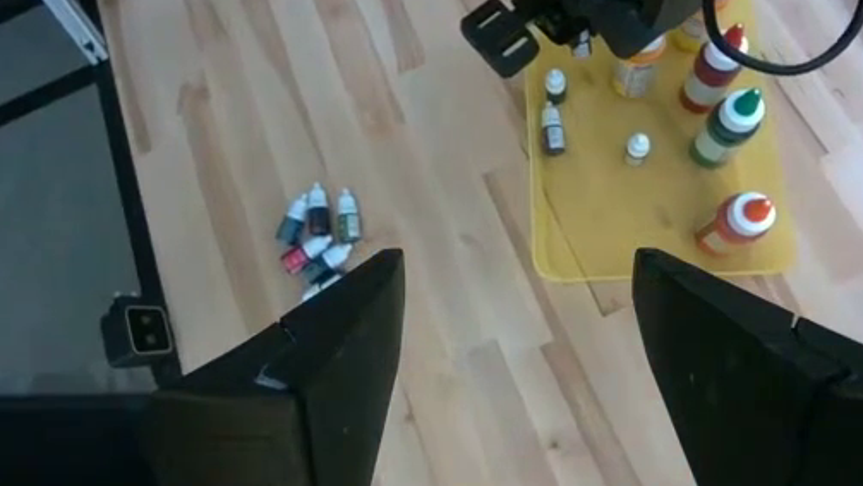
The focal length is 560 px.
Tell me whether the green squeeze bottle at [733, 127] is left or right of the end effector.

right

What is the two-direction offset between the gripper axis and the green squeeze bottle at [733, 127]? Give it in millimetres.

right 173 mm, then down 48 mm

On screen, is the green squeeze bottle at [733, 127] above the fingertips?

yes

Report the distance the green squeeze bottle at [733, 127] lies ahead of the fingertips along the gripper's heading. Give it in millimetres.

292 mm

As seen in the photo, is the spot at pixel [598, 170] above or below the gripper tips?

above

